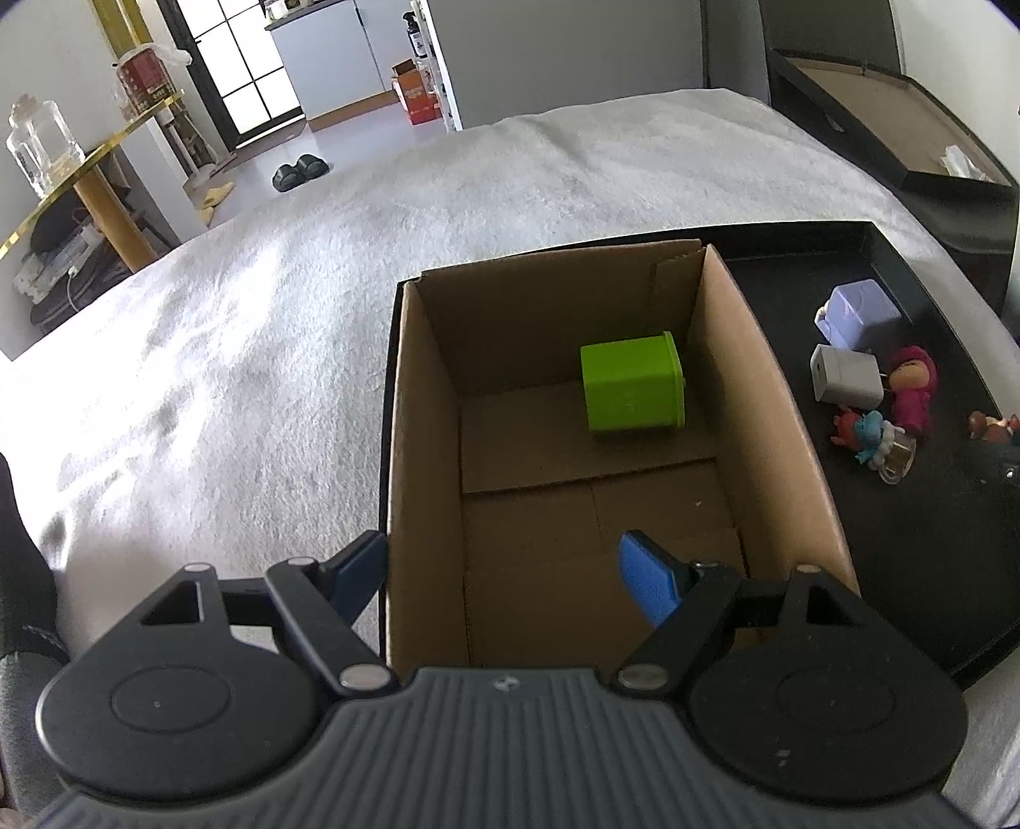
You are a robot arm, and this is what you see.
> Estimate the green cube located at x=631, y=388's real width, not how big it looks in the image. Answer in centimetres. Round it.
5 centimetres
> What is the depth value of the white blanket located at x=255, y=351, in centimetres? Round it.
37 centimetres
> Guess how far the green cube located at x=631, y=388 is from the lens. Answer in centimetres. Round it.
21 centimetres
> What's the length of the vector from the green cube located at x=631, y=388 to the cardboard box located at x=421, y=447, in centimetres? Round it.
10 centimetres
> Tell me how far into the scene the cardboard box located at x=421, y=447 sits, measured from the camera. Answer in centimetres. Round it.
18 centimetres
